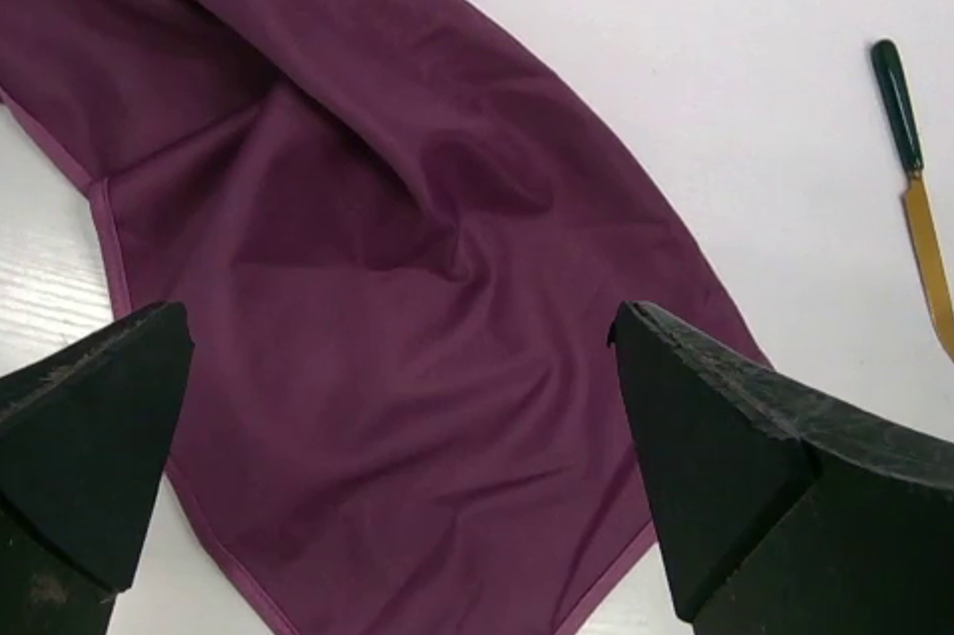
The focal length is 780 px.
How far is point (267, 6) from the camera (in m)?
0.283
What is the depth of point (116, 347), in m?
0.118
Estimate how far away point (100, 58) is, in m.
0.320
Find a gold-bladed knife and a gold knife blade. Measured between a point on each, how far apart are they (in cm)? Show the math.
Gold-bladed knife: at (889, 70), depth ≈ 46.0 cm
Gold knife blade: at (915, 200), depth ≈ 45.6 cm
Offset across the image ≈ 7.8 cm
Depth offset = 46.0 - 45.6 = 0.4 cm
Straight-line distance = sqrt(offset across the image^2 + depth offset^2) = sqrt(7.8^2 + 0.4^2) = 7.8 cm
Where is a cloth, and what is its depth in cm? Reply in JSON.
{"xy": [401, 235], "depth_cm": 34.6}
